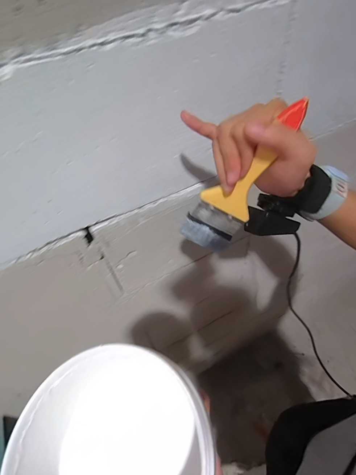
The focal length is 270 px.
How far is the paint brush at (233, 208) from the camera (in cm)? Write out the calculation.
Opposite edges: (308, 104), (182, 235)
Real size parallel to the image plane ≈ 18.3 cm
Size in pixels = sqrt((308 - 182)^2 + (235 - 104)^2) = 182 px
Depth = focal length * real size / size in pixels = 270 * 18.3 / 182 = 27.1 cm
